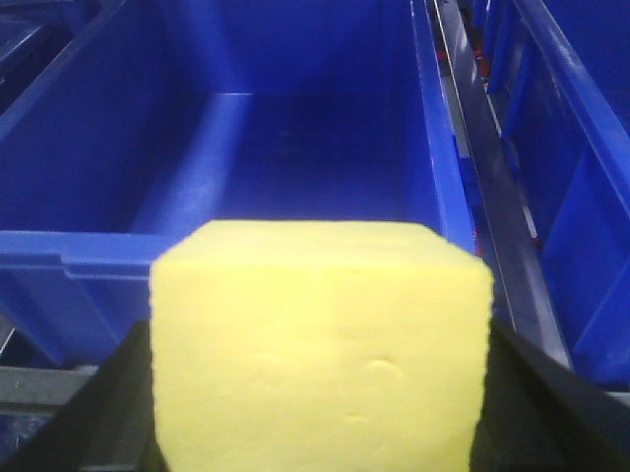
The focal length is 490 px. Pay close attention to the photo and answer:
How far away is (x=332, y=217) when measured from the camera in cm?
51.1

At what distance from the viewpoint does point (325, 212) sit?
0.51m

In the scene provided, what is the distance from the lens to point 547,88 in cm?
43.3

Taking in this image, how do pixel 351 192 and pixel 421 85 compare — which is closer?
pixel 421 85

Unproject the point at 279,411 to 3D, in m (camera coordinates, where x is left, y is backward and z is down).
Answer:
(0.006, -0.078, 0.031)

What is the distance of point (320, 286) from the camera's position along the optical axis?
0.242ft

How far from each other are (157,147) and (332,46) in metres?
0.26

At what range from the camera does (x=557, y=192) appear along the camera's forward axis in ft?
1.35

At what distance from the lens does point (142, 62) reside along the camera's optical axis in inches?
22.50

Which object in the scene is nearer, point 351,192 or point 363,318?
point 363,318

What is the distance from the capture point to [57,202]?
414 mm

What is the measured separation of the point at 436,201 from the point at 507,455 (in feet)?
0.75

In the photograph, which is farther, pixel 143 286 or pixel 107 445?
pixel 143 286

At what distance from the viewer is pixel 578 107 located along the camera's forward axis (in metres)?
0.35

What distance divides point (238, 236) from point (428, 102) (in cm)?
30.6

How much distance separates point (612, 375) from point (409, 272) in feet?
1.16

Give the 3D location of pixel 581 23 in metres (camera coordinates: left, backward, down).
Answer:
(-0.323, -0.596, -0.239)

